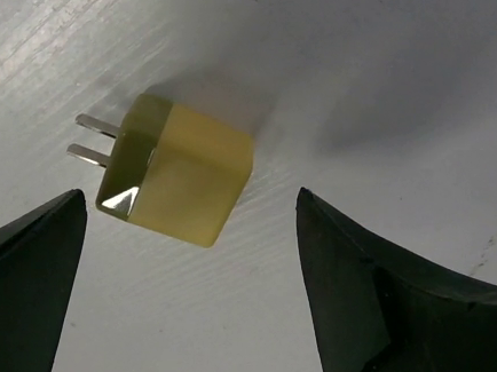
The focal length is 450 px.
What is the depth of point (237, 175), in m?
0.14
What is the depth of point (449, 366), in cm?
5.8
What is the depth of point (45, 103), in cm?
16.8
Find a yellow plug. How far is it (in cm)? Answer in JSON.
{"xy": [179, 166], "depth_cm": 14.0}
